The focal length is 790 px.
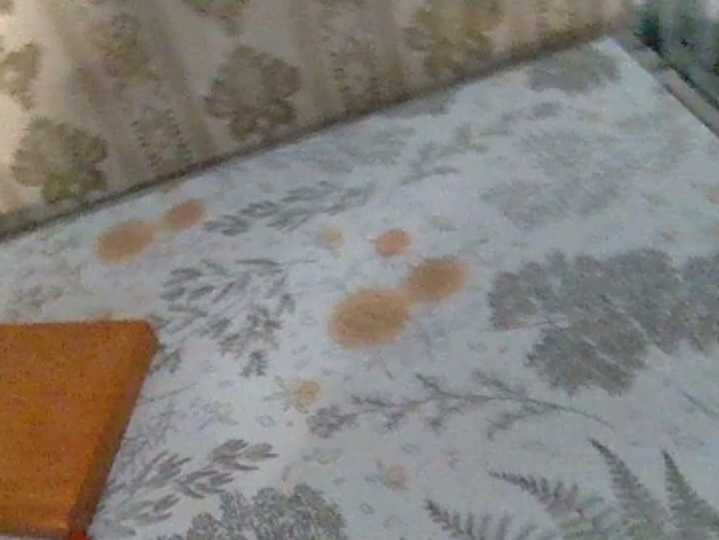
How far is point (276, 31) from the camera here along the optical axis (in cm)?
51.5

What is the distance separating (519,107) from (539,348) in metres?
0.192

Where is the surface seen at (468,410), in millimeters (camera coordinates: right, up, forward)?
(48, -63, 355)

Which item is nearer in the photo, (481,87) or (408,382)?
(408,382)

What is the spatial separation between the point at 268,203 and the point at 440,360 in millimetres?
169

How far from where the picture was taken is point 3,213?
543 millimetres

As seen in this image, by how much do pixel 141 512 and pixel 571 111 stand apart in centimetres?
34.1

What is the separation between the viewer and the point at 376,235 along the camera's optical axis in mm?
448

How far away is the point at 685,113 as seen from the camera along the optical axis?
0.472 metres

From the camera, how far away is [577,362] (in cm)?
36.2

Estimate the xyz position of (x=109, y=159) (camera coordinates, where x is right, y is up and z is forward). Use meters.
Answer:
(-0.175, 0.077, 0.539)

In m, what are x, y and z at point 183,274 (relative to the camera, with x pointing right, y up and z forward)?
(-0.104, -0.003, 0.457)

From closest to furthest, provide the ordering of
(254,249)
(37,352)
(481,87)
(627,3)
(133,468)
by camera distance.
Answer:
(133,468) < (37,352) < (254,249) < (481,87) < (627,3)

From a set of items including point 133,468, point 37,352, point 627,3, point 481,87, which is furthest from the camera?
point 627,3

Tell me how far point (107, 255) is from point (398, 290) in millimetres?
193

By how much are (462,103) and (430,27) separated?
0.061 m

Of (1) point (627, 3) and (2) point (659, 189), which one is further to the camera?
(1) point (627, 3)

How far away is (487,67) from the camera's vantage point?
57.0cm

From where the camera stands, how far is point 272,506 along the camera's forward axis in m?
0.337

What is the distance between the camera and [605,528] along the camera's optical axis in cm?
30.5

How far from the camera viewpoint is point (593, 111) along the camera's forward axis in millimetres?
490

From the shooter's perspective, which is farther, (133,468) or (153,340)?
(153,340)

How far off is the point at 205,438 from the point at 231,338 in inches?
2.49
